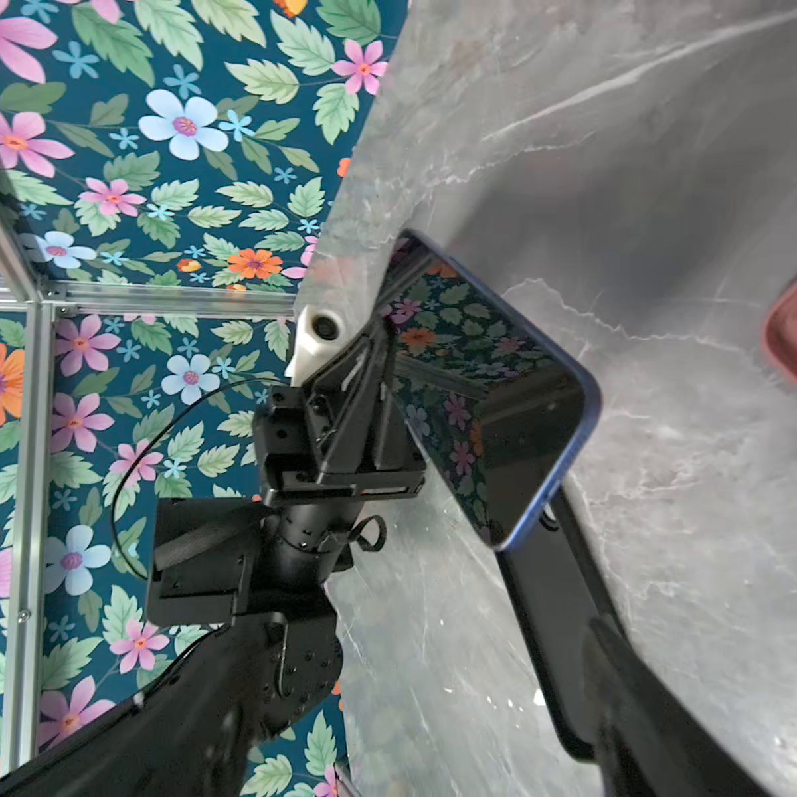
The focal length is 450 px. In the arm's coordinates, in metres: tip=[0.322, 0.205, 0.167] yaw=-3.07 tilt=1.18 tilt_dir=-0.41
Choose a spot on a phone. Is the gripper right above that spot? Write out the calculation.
Phone: at (499, 402)
Where the gripper would land: (409, 641)
Offset right in the picture ≈ -0.052 m, ignoring height (the point only appears right of the landing spot because of the viewpoint)
Offset up in the picture ≈ 0.044 m
Picture right, in the arm's axes = (cos(yaw), sin(yaw)) = (cos(-3.07), sin(-3.07)) = (-0.997, -0.072)
Picture up, in the arm's axes = (-sin(yaw), cos(yaw)) = (0.072, -0.997)
Move = offset right × picture right + offset up × picture up = -0.052 × (-0.997, -0.072) + 0.044 × (0.072, -0.997) = (0.055, -0.040) m
Goal = tip + move = (0.322, 0.205) + (0.055, -0.040) = (0.377, 0.165) m
Distance to move = √(0.055² + (-0.040)²) = 0.068 m
Lined up (within 0.02 m)? 0.068 ≥ 0.02, so no
